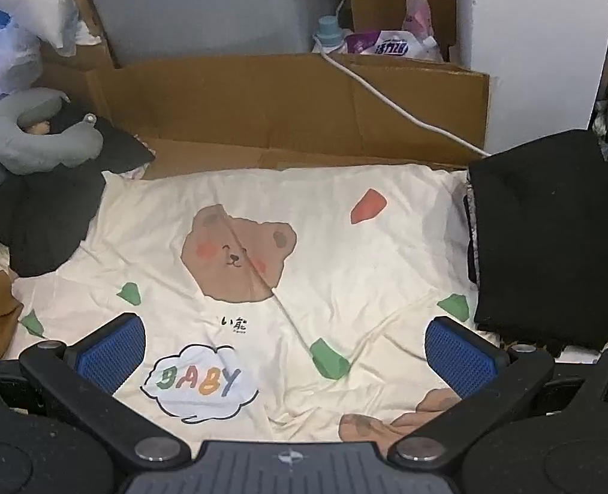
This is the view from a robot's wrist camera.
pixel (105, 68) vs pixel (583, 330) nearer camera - Pixel (583, 330)
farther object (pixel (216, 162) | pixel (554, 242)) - Pixel (216, 162)
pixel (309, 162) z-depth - 89.9 centimeters
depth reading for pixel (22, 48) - 78.6 centimeters
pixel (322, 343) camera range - 63.8 centimeters
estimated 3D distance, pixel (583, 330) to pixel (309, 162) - 60.3 centimeters
